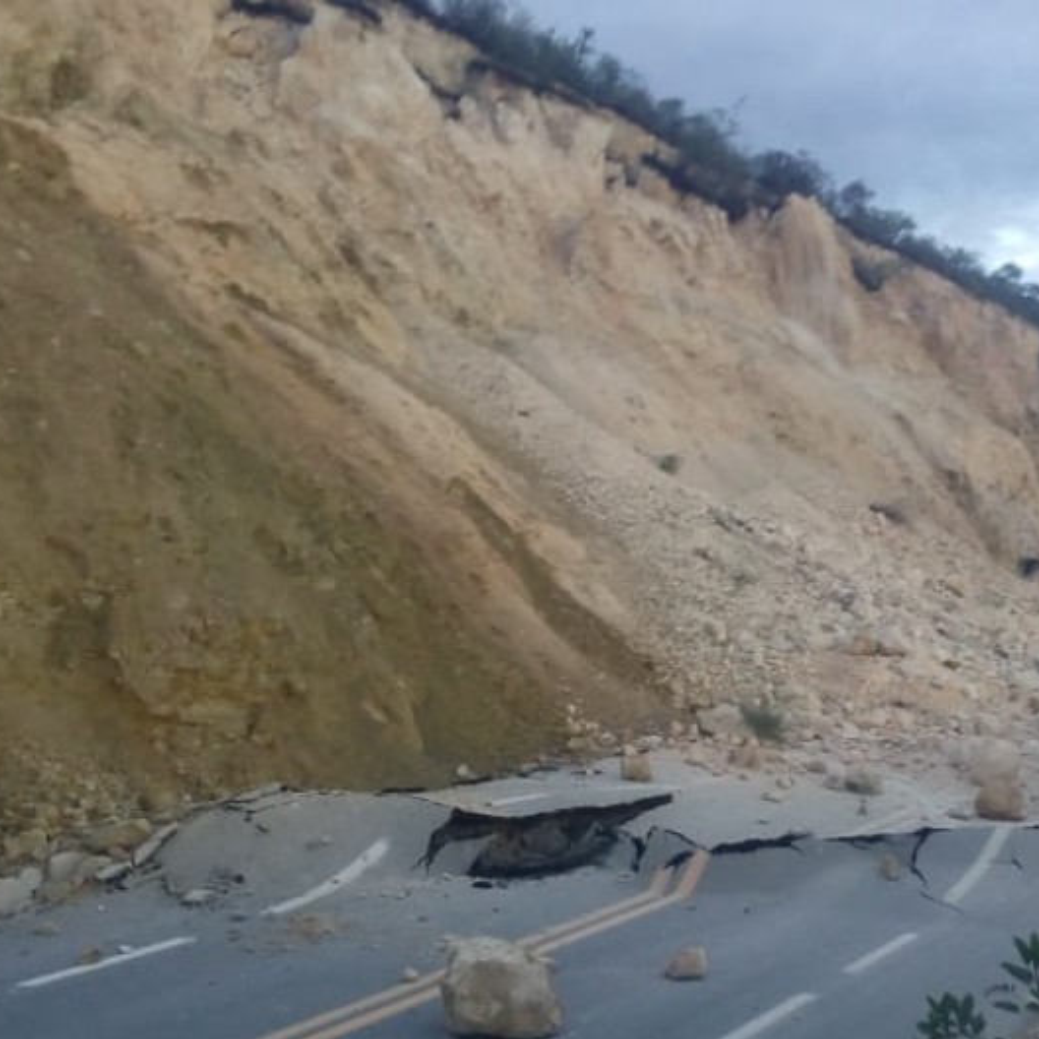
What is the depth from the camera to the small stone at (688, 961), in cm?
832.0
